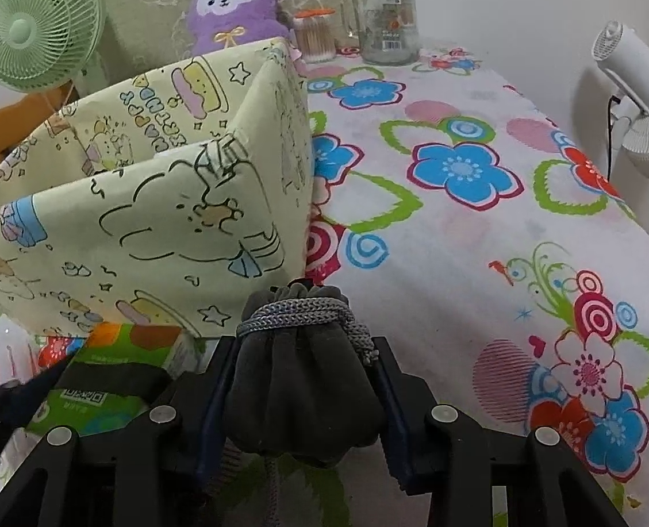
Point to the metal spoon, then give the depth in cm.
No metal spoon in this image
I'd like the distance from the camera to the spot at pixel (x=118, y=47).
Approximately 47.0 cm
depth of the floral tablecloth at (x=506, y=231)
Approximately 18.1 cm
